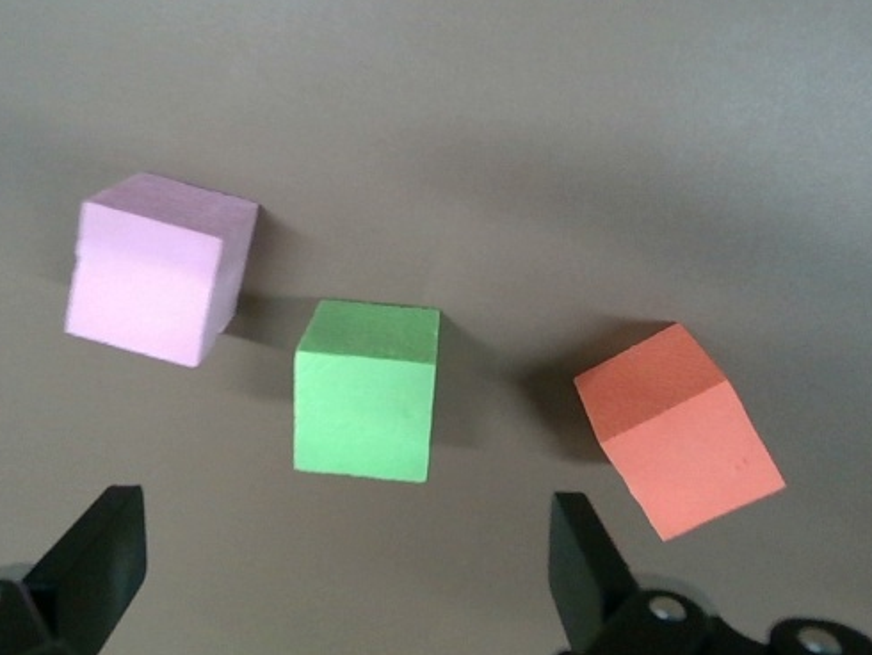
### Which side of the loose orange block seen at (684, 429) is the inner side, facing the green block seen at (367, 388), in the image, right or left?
left

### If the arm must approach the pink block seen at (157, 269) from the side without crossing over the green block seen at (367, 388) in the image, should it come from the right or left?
left

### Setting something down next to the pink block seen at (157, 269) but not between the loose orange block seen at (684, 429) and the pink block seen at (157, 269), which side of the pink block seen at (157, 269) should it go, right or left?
left

